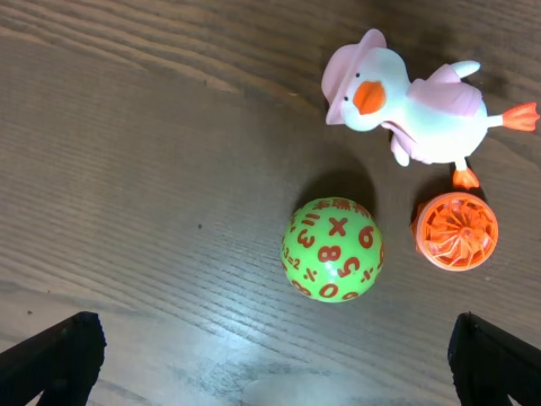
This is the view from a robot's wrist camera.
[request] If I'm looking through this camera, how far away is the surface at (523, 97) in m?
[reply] 0.255
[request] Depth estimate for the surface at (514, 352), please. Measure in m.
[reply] 0.073
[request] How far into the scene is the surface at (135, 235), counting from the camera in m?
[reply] 0.283
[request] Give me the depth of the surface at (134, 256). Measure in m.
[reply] 0.284
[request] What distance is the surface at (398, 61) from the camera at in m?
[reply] 0.215
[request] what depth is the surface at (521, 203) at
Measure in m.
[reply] 0.258
